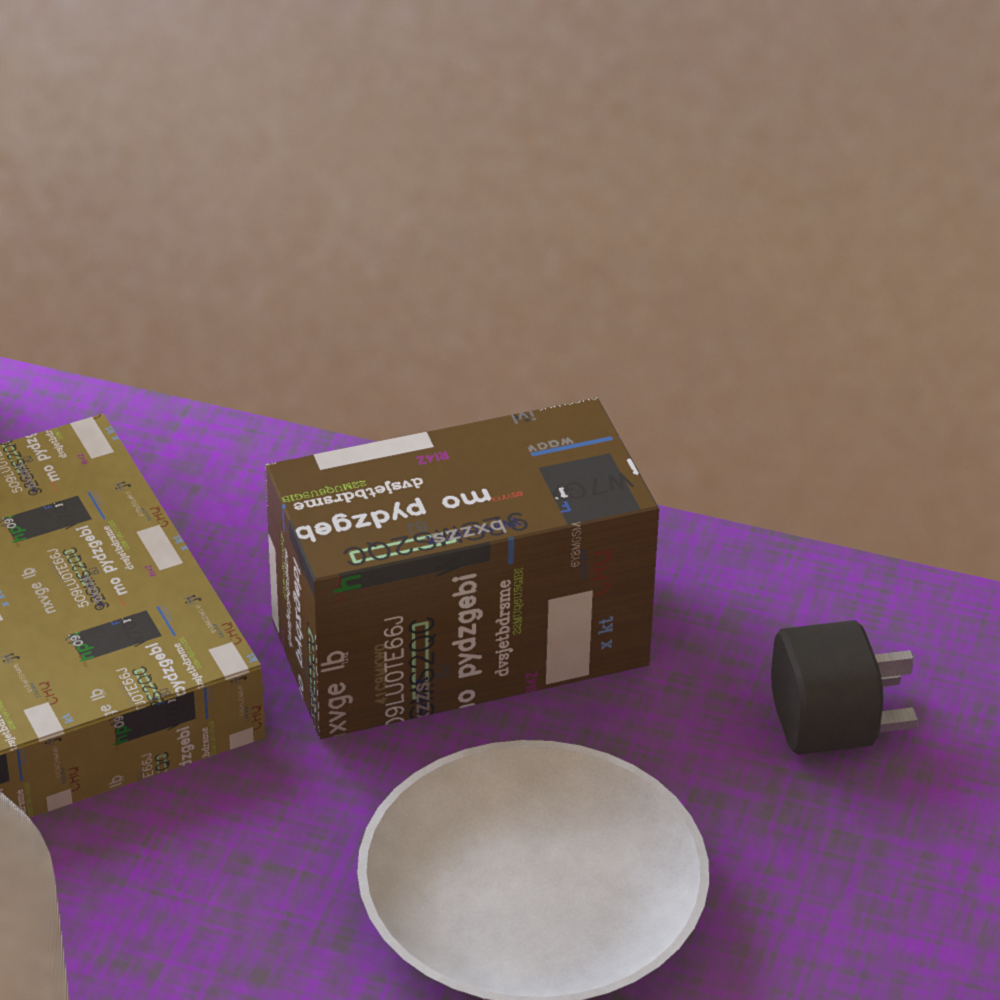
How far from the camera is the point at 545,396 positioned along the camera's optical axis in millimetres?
1476

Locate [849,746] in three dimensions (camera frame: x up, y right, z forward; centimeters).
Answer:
(-8.7, 12.4, 110.4)

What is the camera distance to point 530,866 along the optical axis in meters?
1.064

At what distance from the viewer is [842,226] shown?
53.51 inches

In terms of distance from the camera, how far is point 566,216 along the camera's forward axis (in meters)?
1.404

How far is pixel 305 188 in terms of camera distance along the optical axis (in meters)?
1.442

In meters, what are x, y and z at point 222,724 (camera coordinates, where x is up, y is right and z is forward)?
(-0.079, -0.098, 1.099)

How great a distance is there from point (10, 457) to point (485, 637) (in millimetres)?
202

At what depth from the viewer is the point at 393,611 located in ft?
3.553

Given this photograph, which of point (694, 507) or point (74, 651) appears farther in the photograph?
point (694, 507)

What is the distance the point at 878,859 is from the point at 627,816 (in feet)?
0.288

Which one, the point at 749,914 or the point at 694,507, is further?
the point at 694,507

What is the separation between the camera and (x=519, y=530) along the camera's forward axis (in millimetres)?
1082

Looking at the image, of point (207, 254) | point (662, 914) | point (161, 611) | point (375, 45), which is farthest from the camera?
point (207, 254)

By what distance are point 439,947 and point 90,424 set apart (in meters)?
0.271

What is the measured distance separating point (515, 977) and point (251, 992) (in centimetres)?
8.7

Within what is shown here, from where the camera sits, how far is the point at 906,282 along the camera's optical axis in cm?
136.7
